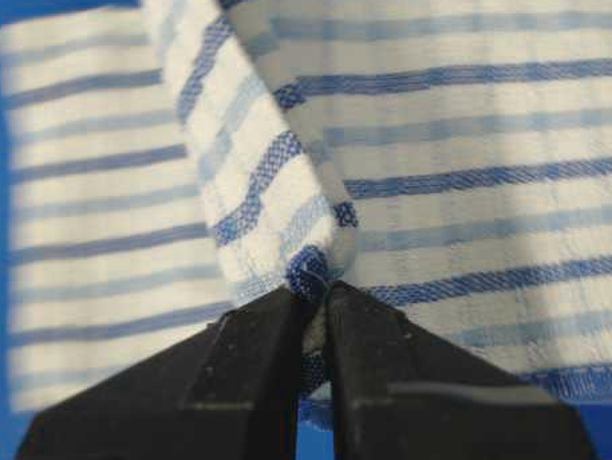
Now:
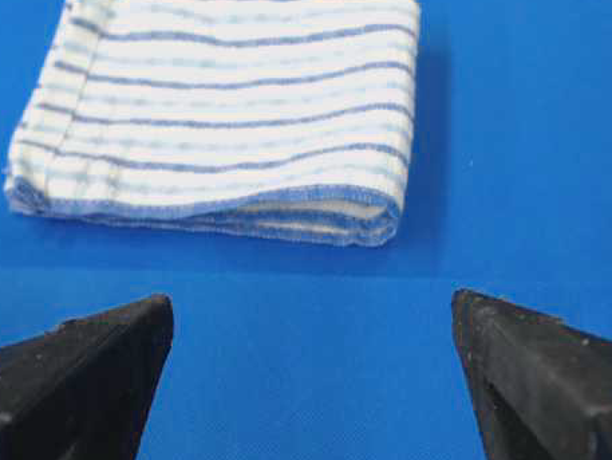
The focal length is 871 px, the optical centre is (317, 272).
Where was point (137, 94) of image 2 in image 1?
[173, 183]
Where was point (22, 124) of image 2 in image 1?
[20, 292]
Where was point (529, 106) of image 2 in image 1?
out of view
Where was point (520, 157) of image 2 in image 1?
out of view
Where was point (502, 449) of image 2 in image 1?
on the gripper
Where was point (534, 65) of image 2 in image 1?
out of view
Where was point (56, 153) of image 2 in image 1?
[83, 336]
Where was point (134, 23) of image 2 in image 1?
[137, 51]
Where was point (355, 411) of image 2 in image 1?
out of view
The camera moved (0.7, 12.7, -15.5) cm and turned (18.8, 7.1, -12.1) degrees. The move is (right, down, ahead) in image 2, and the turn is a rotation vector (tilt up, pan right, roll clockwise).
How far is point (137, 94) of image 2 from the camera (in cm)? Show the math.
In image 1: (173, 183)
Lens distortion: small
Without the rotation = (173, 183) rotated by (-18.8, -7.1, 12.1) degrees = (48, 430)
Shift in y = 430 - 94 = 336 px
Pixels from centre = 430 - 272 = 158 px
Depth = (focal length * move down - pixels from centre * move ahead) / shift = (871 * 12.7 - 158 * (-15.5)) / 336 = (11061.7 - (-2449)) / 336 = 13510.7 / 336 = 40.2 cm
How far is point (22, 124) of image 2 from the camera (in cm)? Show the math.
In image 1: (20, 292)
Lens distortion: small
Without the rotation = (20, 292) rotated by (-18.8, -7.1, 12.1) degrees = (-156, 514)
Shift in y = 514 - 124 = 390 px
Pixels from centre = 514 - 272 = 242 px
Depth = (focal length * move down - pixels from centre * move ahead) / shift = (871 * 12.7 - 242 * (-15.5)) / 390 = (11061.7 - (-3751)) / 390 = 14812.7 / 390 = 38.0 cm
